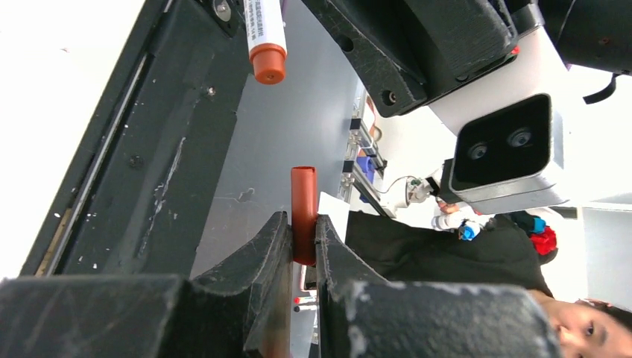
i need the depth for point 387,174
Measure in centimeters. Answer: 103.9
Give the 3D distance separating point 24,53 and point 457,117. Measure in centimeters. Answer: 29.9
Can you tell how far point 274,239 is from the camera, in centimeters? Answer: 10.6
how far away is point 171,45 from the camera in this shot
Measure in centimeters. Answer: 34.4
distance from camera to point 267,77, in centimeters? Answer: 9.1
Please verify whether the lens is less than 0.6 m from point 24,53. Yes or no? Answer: Yes.
